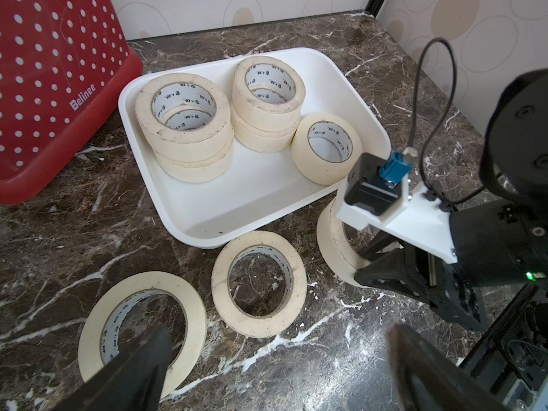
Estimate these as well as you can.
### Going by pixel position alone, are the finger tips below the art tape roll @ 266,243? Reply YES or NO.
YES.

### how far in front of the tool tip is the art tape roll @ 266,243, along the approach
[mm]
181 mm forward.

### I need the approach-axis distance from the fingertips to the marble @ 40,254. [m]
It's 0.155 m.

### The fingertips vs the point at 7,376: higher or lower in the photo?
The fingertips are higher in the photo.

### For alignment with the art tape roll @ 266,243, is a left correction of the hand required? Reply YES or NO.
YES

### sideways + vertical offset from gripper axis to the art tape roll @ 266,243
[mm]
Go 16 mm left and 87 mm down.

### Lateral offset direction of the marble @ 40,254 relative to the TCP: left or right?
From what I can see, left.

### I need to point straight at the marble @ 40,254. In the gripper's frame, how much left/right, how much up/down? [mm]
The gripper should go 281 mm left and 83 mm down.

